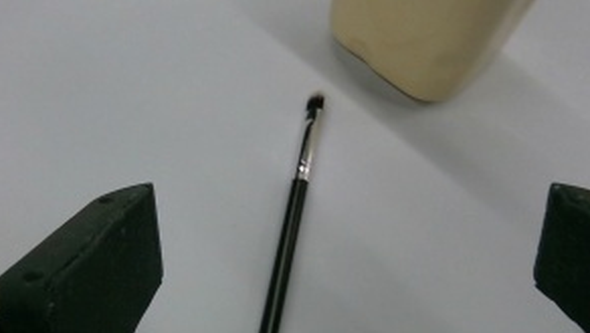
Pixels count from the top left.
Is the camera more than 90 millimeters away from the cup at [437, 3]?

yep

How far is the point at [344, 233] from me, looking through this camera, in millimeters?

189 millimeters

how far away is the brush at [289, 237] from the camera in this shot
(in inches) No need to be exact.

7 inches

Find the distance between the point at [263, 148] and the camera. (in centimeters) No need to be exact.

21 centimeters

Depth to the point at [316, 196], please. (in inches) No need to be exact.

8 inches

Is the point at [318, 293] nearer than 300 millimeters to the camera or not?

yep

